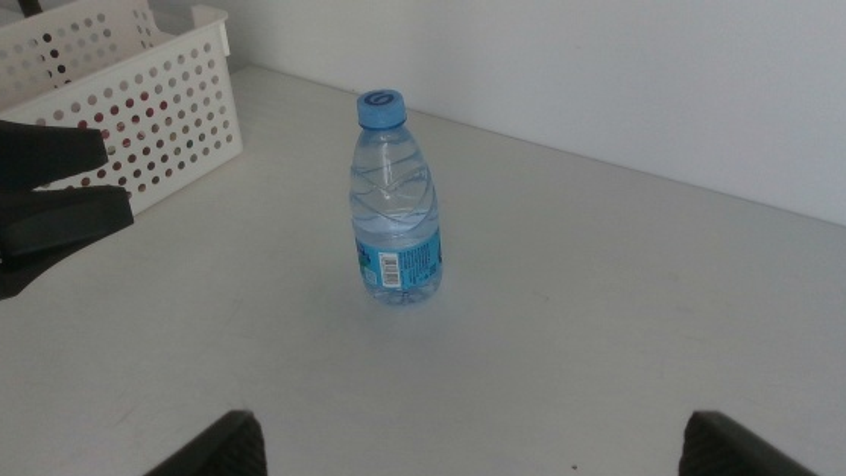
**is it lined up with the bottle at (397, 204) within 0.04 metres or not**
Nope

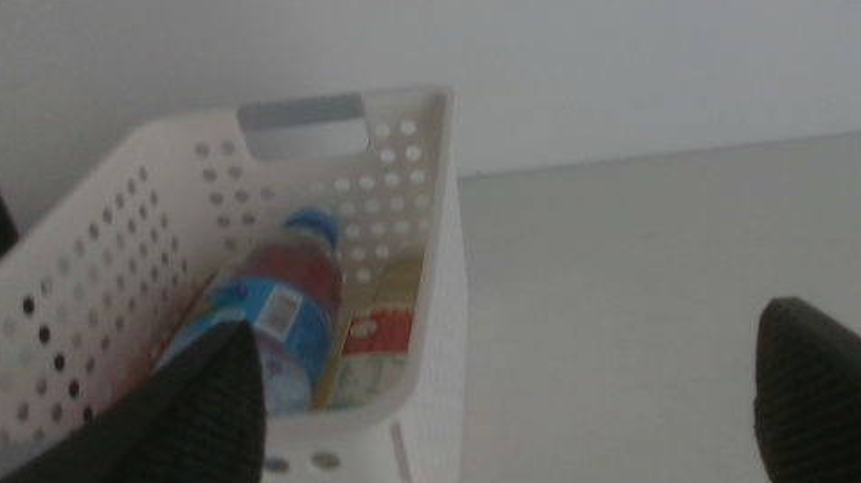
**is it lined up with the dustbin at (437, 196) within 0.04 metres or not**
Nope

